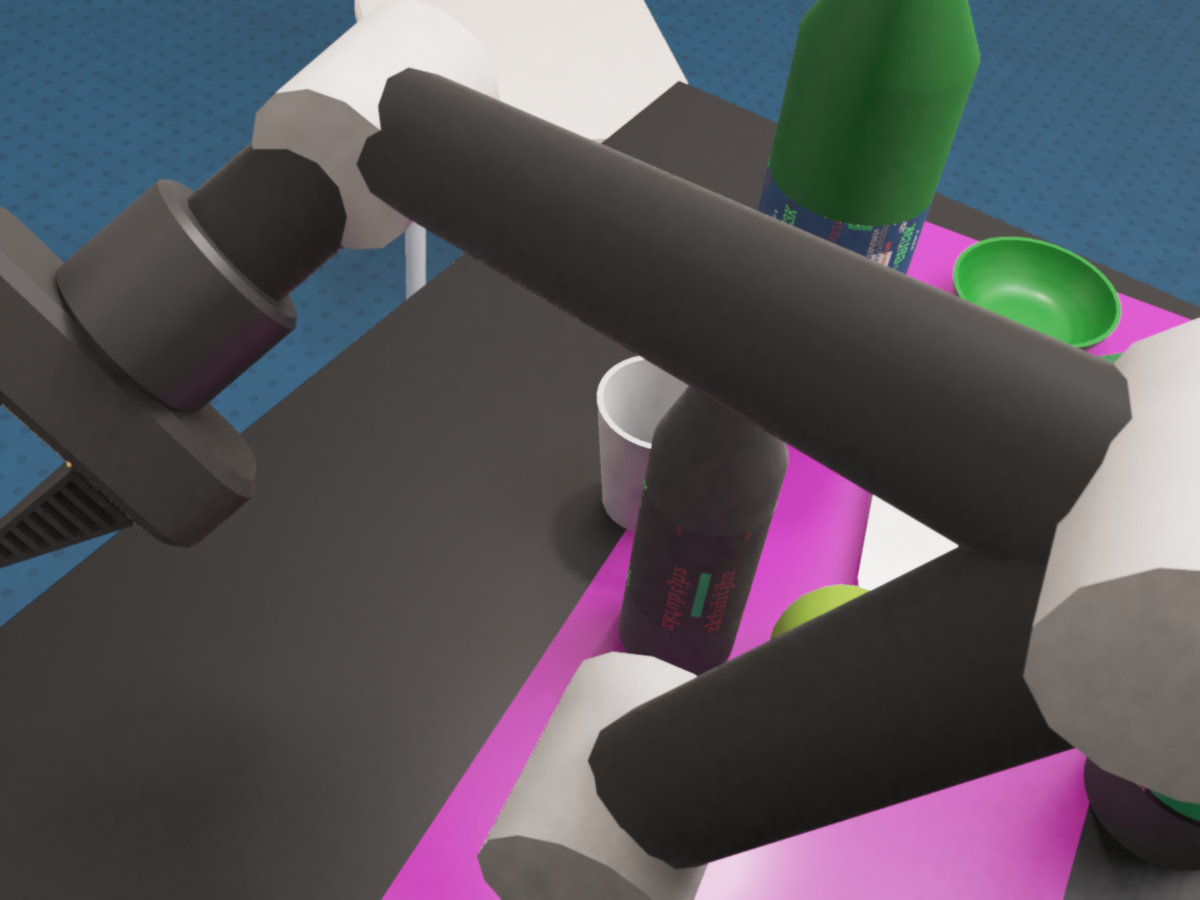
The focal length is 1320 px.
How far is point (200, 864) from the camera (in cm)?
56.8
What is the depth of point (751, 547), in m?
0.585
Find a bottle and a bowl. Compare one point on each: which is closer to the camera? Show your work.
Bottle: pixel (699, 533), depth ~ 56.9 cm
Bowl: pixel (1039, 288), depth ~ 87.9 cm
Depths: 56.9 < 87.9
Closer: bottle
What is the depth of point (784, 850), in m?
0.597
